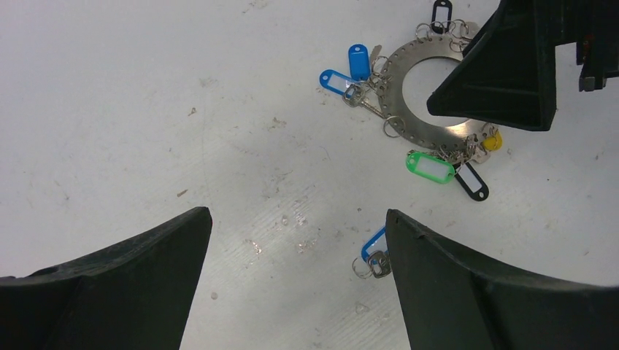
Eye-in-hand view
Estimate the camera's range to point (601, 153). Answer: Roughly 32.6 centimetres from the viewpoint.
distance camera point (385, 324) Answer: Estimated at 29.6 centimetres.
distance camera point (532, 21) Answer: It's about 15.4 centimetres away.
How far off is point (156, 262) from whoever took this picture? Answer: It's roughly 9.8 centimetres from the lens.
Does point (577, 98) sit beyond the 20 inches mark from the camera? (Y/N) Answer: N
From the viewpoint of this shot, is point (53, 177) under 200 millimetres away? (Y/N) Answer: N
